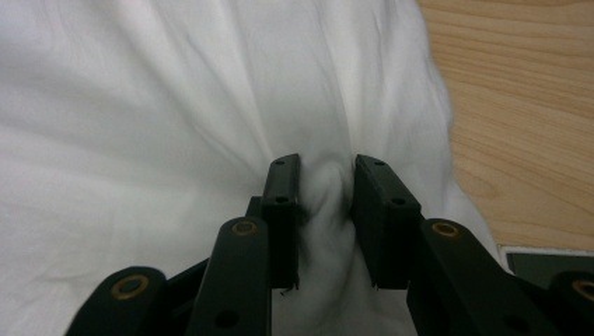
The depth at the point at (90, 126) is 11.4 centimeters.
The point at (60, 51) appears at a camera distance of 12.9 centimeters.
Going straight from the point at (90, 126) to the point at (182, 51) covers 4.7 centimeters.
From the lens, the point at (182, 51) is about 12.9 centimeters away.
